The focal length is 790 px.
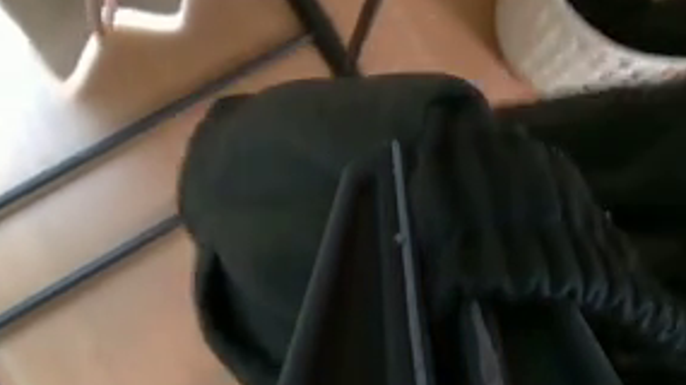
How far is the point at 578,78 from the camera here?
1.233m

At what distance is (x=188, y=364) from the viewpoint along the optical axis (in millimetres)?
1240

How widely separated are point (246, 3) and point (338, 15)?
15.8 centimetres

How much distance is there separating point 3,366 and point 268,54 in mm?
649

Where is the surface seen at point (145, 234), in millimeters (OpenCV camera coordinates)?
(-312, 66, 1251)

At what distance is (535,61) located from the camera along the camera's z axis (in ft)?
4.199

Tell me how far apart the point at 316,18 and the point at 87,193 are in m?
0.475

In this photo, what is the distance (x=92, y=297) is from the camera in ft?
4.070

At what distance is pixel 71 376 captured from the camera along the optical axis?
1.214 m

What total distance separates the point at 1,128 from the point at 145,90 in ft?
0.764

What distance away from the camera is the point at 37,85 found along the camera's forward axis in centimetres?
128.5

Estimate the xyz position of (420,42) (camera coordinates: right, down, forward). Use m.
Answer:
(0.135, -0.265, 1.387)

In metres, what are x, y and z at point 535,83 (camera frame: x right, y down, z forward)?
(0.329, -0.188, 1.344)

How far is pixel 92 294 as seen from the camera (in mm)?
1242

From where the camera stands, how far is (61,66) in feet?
3.980

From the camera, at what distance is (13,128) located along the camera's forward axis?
4.152 ft
